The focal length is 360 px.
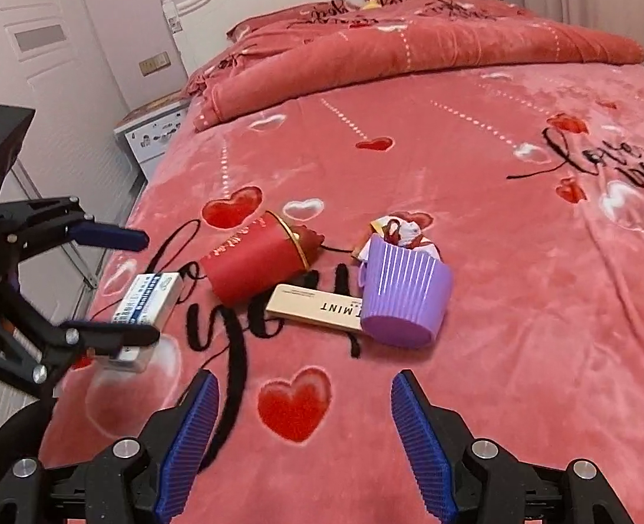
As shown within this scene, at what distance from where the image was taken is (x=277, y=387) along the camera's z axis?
250mm

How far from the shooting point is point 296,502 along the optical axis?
18.1 centimetres

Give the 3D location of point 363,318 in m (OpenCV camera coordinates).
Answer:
(0.027, 0.037, 0.237)

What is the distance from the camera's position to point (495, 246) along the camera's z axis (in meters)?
0.311

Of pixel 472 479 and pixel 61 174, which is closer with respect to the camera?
pixel 472 479

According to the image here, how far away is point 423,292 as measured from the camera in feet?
0.736

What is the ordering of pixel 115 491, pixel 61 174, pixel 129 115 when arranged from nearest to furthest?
pixel 115 491 → pixel 61 174 → pixel 129 115

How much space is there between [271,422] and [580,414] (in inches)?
8.37

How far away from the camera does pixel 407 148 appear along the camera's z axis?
494 mm

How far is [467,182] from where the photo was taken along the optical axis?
403mm

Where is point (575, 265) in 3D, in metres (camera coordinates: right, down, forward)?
(0.232, -0.001, 0.274)

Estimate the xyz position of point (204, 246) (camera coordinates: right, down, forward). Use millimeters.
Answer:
(-135, -19, 406)

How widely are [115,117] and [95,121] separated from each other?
0.763 feet

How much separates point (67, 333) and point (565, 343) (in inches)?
12.41

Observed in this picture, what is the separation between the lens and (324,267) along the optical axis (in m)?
0.336

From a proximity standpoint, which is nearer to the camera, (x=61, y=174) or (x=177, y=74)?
(x=61, y=174)

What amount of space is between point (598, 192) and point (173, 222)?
1.824 ft

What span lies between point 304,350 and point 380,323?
0.070 m

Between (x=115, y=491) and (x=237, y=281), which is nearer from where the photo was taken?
(x=115, y=491)

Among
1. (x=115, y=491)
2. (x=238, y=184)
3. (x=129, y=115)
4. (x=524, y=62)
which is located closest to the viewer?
(x=115, y=491)

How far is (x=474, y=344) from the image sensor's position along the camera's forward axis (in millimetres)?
240

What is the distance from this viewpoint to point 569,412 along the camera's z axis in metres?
0.184

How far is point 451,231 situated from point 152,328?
281mm
